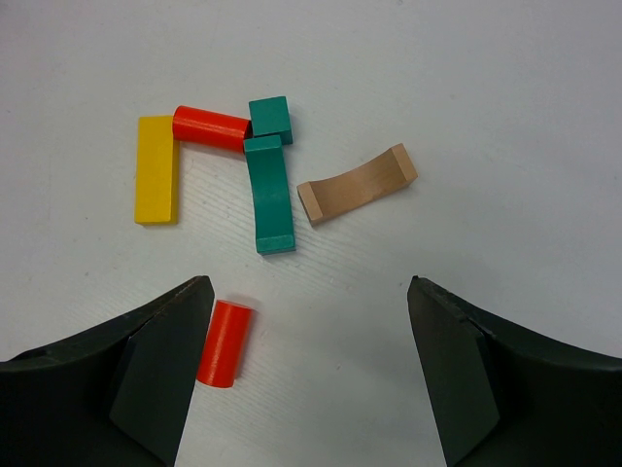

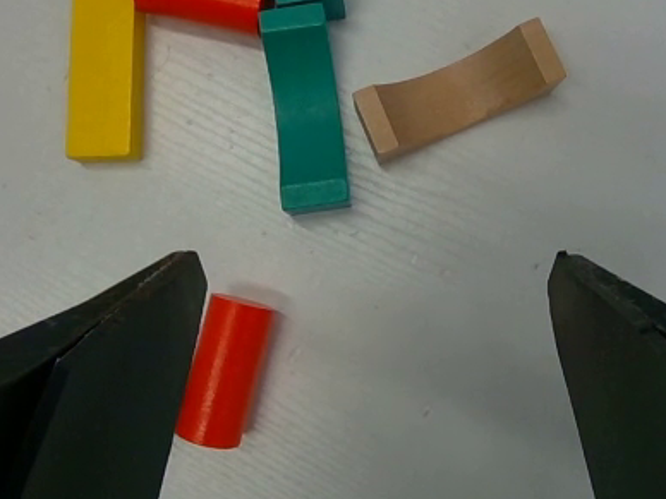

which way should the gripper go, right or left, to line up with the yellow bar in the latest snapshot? left
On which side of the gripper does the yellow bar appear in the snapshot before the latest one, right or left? left
